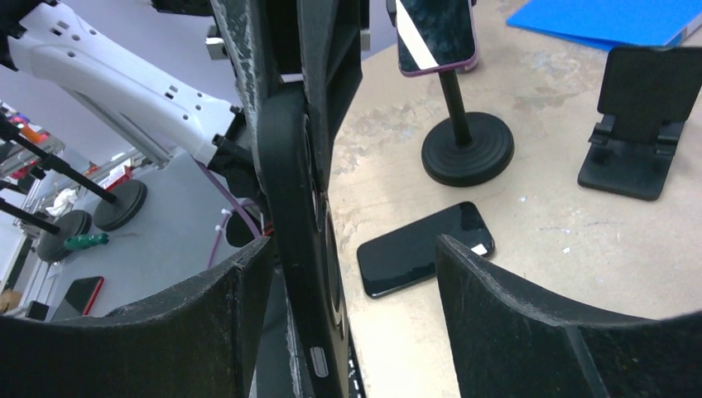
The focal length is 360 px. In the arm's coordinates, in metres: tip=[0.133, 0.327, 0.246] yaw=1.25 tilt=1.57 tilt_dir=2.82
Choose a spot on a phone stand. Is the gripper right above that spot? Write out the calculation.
Phone stand: at (651, 82)
Spot straight below the gripper: (353, 241)
Error right in the picture ≈ 0.214 m
Error up in the picture ≈ 0.186 m
Picture right, in the arm's axes = (cos(yaw), sin(yaw)) = (cos(1.25), sin(1.25)) = (0.315, 0.949)
Picture up, in the arm's axes = (-sin(yaw), cos(yaw)) = (-0.949, 0.315)
Move = error right * picture right + error up * picture up = 0.214 * (0.315, 0.949) + 0.186 * (-0.949, 0.315) = (-0.109, 0.262) m
Target = tip + move = (0.133, 0.327) + (-0.109, 0.262) = (0.024, 0.589) m
Distance to move = sqrt((-0.109)^2 + 0.262^2) = 0.284 m
Lined up (within 0.02 m)? 0.284 >= 0.02, so no
